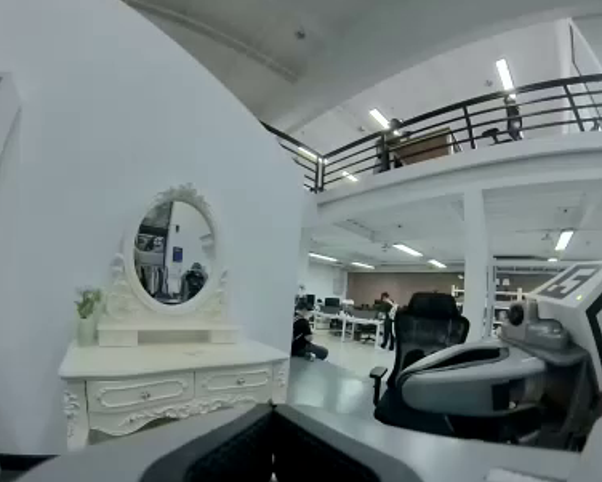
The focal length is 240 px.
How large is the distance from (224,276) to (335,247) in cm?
476.8

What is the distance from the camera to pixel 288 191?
1939 millimetres

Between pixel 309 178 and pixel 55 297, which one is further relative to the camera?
pixel 309 178

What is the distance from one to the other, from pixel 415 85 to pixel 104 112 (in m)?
5.486

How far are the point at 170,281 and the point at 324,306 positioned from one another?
17.142ft

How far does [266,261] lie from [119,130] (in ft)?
4.029

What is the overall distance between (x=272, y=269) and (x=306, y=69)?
515.7cm

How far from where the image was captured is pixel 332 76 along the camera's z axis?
4860 millimetres

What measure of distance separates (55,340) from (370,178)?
13.999ft

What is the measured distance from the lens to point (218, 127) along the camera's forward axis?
5.093ft

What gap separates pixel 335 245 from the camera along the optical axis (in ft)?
19.610

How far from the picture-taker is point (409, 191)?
3513mm

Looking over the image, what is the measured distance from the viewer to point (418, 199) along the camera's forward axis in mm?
3392

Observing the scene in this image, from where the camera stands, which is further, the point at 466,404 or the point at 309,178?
the point at 309,178

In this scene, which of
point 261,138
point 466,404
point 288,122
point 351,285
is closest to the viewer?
point 466,404

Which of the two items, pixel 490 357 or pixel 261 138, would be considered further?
pixel 261 138

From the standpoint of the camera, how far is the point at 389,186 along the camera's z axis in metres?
3.766

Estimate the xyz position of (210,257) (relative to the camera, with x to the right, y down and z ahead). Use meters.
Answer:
(-0.553, 0.088, 1.416)

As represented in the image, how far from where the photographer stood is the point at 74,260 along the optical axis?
34.92 inches

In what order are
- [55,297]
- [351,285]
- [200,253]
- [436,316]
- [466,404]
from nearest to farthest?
[466,404] → [55,297] → [200,253] → [436,316] → [351,285]

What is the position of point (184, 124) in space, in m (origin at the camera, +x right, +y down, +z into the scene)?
(-0.700, -0.758, 1.384)

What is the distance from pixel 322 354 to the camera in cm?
418.7

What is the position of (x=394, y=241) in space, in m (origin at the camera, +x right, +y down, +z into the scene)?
(2.142, -0.038, 5.467)
